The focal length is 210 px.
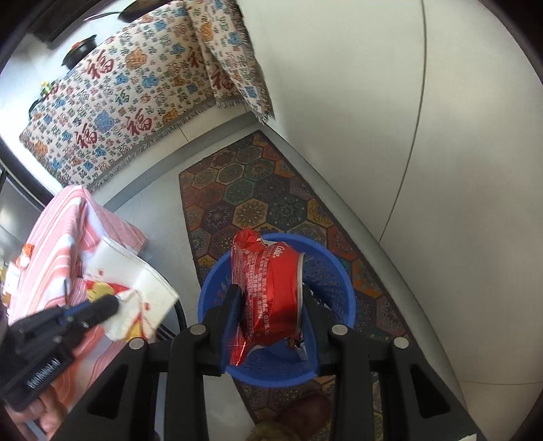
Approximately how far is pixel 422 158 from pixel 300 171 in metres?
0.54

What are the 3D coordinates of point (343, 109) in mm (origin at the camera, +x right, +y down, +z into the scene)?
(128, -210, 289)

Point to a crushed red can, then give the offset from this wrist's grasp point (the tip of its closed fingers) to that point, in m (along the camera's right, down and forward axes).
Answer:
(268, 288), offset (-0.001, -0.010, -0.031)

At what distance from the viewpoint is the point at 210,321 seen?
0.268ft

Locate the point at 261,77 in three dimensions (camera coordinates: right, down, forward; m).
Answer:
(-0.021, -0.477, 0.505)

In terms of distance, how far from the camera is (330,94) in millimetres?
293

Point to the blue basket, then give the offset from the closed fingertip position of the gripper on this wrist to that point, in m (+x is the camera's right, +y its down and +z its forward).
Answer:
(339,271), offset (0.101, 0.017, 0.151)

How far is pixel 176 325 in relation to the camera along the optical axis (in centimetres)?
55.0

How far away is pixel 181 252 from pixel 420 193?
0.70 meters

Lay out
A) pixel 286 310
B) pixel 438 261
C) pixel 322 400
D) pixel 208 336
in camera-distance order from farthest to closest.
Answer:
pixel 322 400, pixel 438 261, pixel 286 310, pixel 208 336

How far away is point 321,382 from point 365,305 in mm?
216

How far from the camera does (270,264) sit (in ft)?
0.34

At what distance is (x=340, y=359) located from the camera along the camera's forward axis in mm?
61

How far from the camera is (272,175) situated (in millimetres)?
737

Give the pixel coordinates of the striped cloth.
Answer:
[57,244]

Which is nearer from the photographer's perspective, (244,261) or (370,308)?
(244,261)

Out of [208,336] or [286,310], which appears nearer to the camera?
[208,336]

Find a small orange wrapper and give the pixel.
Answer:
(24, 255)

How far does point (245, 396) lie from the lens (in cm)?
40.2

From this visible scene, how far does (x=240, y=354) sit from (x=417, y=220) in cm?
30.2

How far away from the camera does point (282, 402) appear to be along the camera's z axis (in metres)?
0.38
